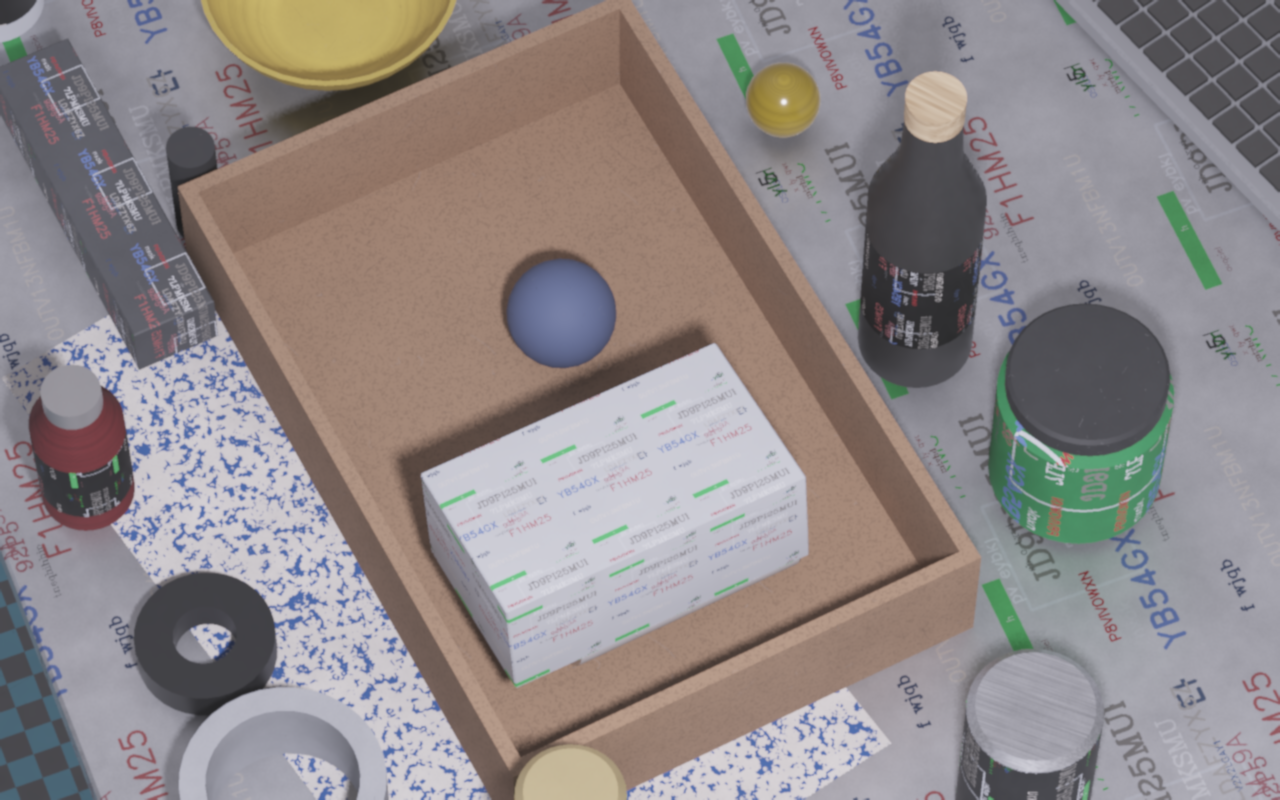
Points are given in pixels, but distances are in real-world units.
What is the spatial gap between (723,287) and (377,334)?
18.3 cm

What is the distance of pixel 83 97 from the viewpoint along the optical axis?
9.562 ft

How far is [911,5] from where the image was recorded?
2989 millimetres

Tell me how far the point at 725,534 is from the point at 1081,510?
0.200 metres

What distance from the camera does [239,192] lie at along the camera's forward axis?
286.0 cm

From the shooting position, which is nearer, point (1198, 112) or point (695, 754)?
point (695, 754)

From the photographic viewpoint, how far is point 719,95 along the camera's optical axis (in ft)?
9.710

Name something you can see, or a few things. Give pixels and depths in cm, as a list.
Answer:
- ball (561,313): 282.7 cm

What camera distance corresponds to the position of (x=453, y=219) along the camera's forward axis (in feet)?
9.569

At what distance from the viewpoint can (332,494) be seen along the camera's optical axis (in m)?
2.803

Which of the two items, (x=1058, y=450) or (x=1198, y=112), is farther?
(x=1198, y=112)

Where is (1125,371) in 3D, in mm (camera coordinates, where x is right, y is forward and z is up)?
(242, 2755, 14)

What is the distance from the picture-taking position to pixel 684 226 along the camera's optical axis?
2915 mm

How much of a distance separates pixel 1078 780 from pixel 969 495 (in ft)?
0.756

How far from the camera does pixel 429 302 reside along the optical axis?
2891 millimetres

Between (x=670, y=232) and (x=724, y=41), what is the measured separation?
126mm

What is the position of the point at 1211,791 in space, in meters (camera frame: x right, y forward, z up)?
(0.285, 2.755, -0.195)
